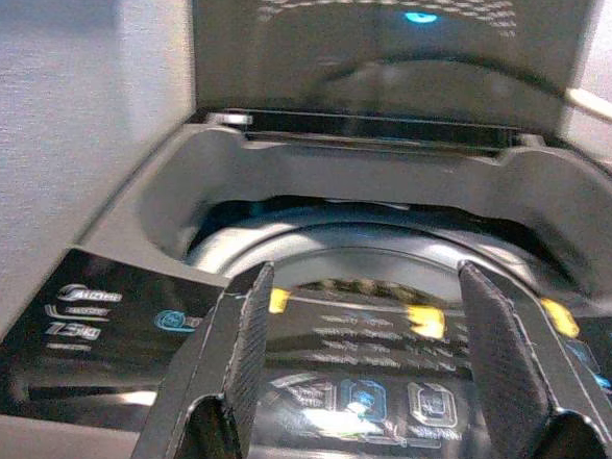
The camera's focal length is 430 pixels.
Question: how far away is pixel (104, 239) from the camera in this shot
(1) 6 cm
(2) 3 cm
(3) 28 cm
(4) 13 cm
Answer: 3

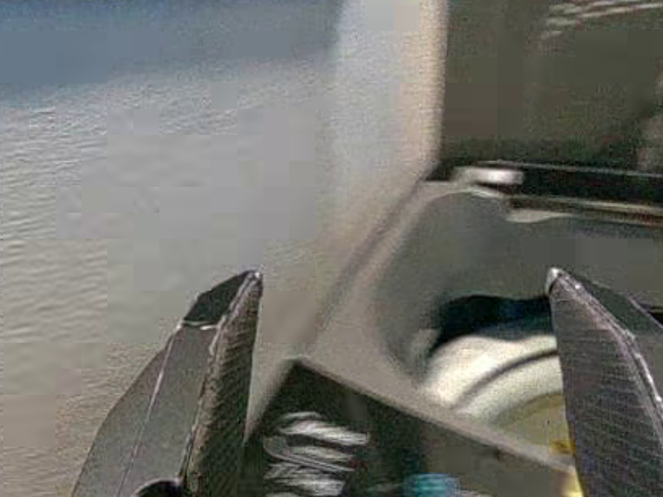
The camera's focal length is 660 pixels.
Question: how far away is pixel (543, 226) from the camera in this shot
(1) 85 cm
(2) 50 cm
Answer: 2

